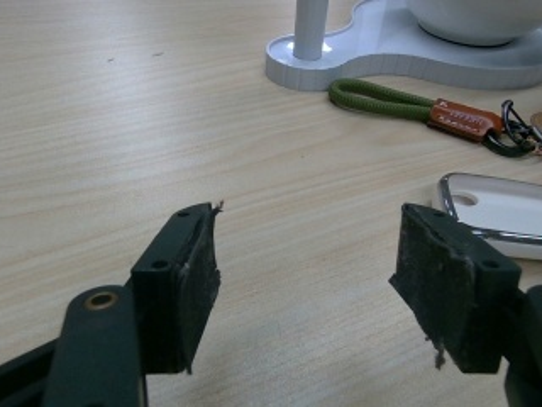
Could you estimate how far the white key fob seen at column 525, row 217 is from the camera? Somewhere near 15.0 centimeters.
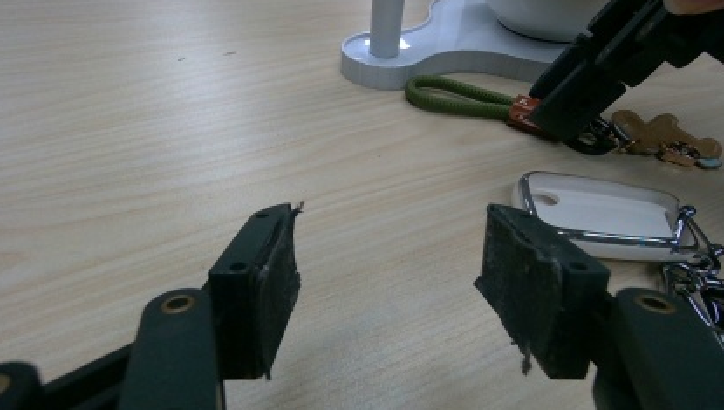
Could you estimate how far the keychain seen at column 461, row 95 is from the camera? Somewhere near 23.9 centimeters.
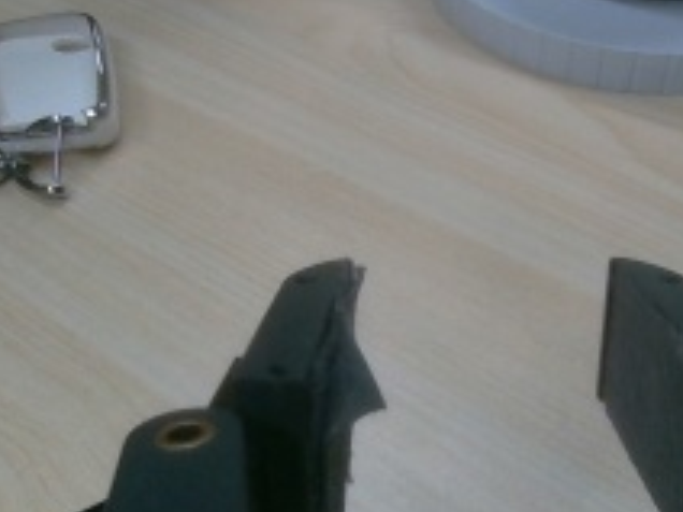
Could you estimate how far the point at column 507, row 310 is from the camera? Somewhere near 17.3 centimeters.
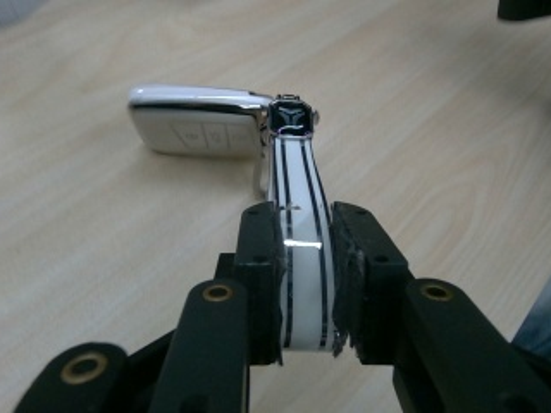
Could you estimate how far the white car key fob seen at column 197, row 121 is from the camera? Somewhere near 16.6 centimeters.
